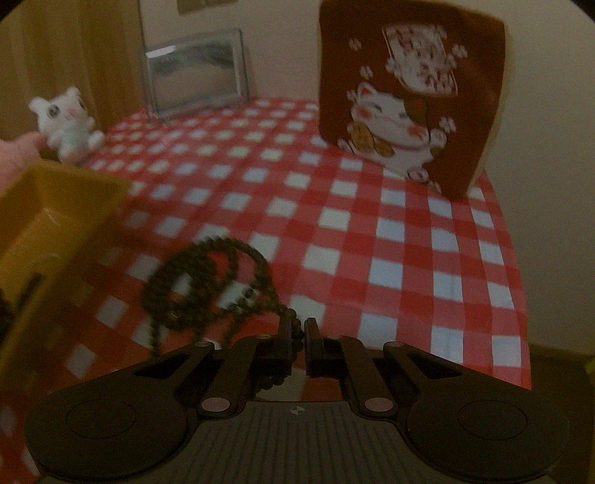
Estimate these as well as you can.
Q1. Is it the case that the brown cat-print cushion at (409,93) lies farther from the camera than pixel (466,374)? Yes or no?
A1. yes

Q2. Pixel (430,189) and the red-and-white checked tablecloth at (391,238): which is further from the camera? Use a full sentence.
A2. Of pixel (430,189) and the red-and-white checked tablecloth at (391,238), the one sitting further away is pixel (430,189).

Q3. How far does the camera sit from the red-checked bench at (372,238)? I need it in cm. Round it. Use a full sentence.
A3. The red-checked bench at (372,238) is at a depth of 25 centimeters.

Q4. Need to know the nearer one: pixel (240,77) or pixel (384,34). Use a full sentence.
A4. Out of pixel (240,77) and pixel (384,34), closest to the camera is pixel (384,34).

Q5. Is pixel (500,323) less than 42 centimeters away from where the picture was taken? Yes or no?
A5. yes

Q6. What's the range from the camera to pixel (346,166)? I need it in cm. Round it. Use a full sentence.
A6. In this image, the depth of pixel (346,166) is roughly 33 centimeters.

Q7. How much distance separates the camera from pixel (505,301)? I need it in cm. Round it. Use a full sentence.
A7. Pixel (505,301) is at a depth of 19 centimeters.

